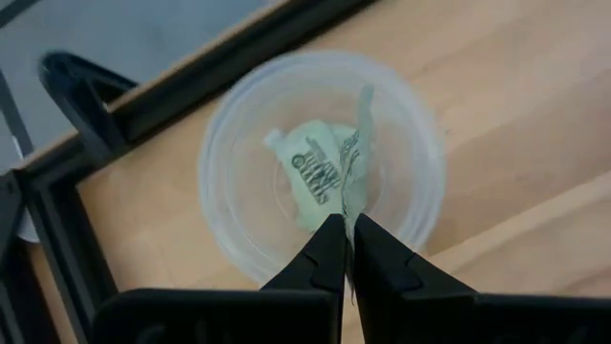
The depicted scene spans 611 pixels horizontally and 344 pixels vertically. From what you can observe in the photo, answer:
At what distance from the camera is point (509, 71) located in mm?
181

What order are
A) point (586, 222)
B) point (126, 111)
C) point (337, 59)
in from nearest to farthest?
point (337, 59) → point (586, 222) → point (126, 111)

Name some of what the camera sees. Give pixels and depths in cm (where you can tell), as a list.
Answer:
- cloudy cup (419, 143): 13.9 cm
- Stevia sachet (352, 182)

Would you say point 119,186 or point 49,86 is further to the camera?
point 119,186

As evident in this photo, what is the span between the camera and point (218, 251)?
7.89 inches

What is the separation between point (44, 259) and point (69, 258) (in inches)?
1.36

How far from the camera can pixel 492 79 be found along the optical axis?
0.182 meters

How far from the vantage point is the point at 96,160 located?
18.7 centimetres

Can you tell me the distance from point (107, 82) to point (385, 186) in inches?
7.98

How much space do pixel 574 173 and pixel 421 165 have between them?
0.341 ft

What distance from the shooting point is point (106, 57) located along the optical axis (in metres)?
1.182

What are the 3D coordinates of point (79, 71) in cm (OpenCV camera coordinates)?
(-14.9, -6.8, 20.0)

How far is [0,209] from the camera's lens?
0.200 metres

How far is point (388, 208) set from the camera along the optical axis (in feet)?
0.610

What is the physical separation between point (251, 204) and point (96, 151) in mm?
98

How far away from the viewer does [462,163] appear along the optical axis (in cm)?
18.2

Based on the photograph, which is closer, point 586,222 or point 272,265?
point 272,265

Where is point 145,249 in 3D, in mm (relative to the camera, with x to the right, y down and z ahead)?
(-110, 51, 208)
